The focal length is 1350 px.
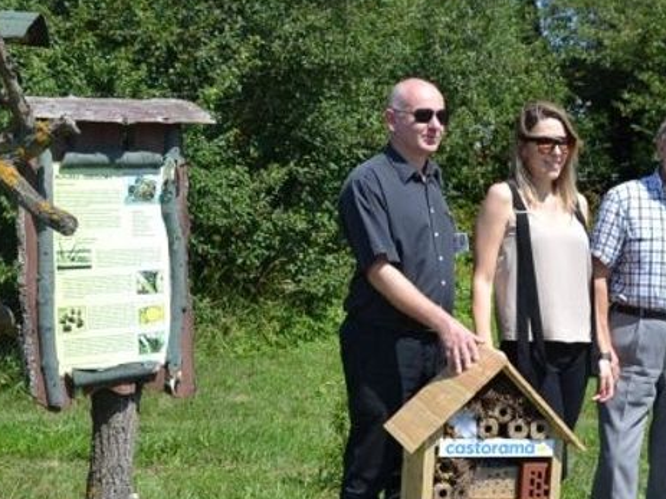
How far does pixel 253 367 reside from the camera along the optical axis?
35.8ft

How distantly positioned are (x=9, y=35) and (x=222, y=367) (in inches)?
262

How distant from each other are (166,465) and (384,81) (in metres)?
6.42

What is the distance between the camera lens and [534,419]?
4.69 metres

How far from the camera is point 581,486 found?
729 centimetres

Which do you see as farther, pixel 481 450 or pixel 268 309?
pixel 268 309

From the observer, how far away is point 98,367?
15.2ft

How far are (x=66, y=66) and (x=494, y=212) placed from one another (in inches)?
237

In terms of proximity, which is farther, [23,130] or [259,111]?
[259,111]

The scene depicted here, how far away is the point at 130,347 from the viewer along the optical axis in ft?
15.5

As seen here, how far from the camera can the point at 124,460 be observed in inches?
190

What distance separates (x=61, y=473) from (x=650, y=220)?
363cm

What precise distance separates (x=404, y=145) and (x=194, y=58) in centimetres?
659

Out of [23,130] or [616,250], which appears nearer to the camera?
[23,130]

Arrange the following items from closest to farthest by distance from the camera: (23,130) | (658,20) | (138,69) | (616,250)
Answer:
(23,130), (616,250), (138,69), (658,20)

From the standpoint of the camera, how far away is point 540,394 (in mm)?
4904

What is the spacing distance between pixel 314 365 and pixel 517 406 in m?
6.46

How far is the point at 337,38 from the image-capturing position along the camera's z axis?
1216 centimetres

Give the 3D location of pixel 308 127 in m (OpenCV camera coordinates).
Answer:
(-0.22, -1.11, 12.32)

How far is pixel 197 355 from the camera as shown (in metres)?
11.2

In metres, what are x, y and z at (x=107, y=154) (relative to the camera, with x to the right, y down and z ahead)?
(-0.78, -0.33, 4.69)

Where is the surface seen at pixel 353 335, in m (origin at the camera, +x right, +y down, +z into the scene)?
(0.08, 0.33, 5.10)

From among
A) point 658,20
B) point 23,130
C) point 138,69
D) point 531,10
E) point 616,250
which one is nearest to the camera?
point 23,130
